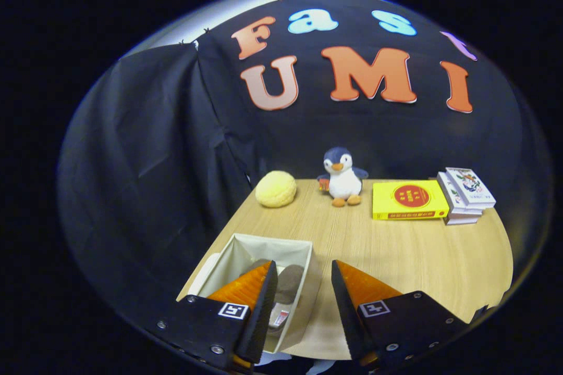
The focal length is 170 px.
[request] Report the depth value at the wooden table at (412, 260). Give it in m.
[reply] 0.362 m
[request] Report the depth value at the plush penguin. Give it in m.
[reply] 0.575 m
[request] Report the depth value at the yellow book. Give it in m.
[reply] 0.487 m
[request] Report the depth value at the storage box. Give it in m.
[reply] 0.226 m
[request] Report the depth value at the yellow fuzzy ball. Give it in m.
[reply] 0.617 m
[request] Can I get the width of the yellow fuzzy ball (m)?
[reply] 0.163 m
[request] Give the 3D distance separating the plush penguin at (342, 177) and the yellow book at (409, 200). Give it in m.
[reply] 0.248 m
